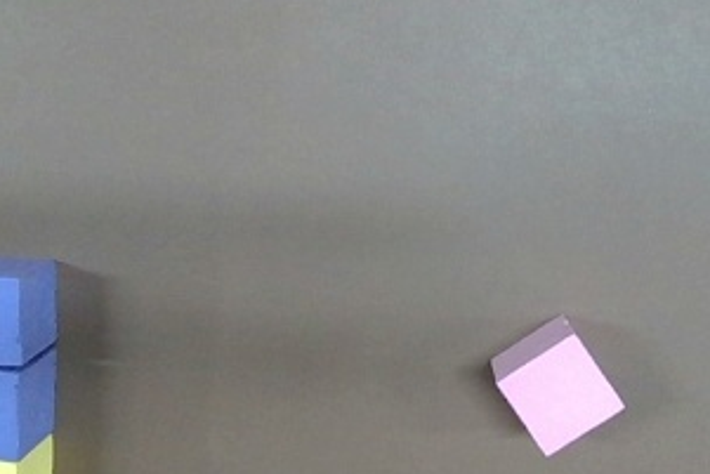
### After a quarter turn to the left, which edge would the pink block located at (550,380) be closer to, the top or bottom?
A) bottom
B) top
B

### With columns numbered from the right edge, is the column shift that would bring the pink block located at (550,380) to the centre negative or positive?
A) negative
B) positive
B

